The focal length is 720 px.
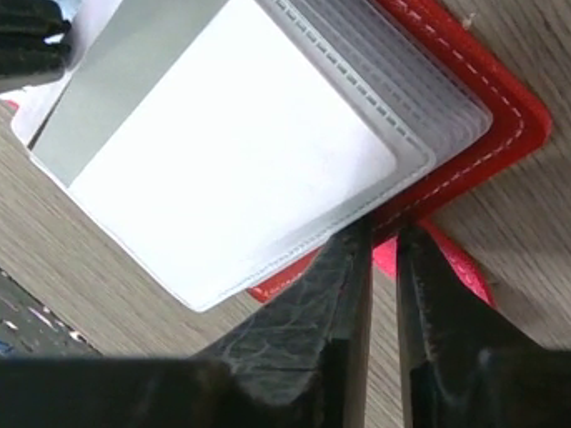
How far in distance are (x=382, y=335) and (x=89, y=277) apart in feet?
0.340

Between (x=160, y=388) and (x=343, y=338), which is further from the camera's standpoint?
(x=343, y=338)

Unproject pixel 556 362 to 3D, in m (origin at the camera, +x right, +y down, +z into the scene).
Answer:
(0.013, 0.007, 0.034)

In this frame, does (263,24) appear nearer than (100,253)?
Yes

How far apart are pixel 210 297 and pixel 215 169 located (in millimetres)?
43

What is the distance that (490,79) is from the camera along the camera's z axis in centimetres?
10.9

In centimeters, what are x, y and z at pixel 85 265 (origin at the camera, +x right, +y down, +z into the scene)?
(-6.1, 1.5, 23.9)

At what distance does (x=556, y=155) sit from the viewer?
0.118 m

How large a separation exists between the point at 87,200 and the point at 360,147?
0.077 meters

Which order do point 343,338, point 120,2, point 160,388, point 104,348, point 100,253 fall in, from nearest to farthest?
point 160,388 < point 343,338 < point 120,2 < point 100,253 < point 104,348

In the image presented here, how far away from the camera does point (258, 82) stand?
4.46 inches

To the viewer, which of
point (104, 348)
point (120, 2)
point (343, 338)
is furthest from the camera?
point (104, 348)

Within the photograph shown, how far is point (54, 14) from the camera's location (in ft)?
0.418

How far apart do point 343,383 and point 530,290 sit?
6.9cm

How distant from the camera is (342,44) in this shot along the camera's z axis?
104 mm

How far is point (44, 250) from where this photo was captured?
0.245 metres

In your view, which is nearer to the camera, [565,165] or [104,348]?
[565,165]

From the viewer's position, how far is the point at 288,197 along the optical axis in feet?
0.424

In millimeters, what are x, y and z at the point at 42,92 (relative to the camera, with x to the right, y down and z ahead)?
(-46, -24, 145)

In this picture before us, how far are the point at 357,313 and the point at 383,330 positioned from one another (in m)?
0.077

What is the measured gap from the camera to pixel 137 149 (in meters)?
0.141

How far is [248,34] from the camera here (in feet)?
0.352

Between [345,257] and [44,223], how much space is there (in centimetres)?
13.7
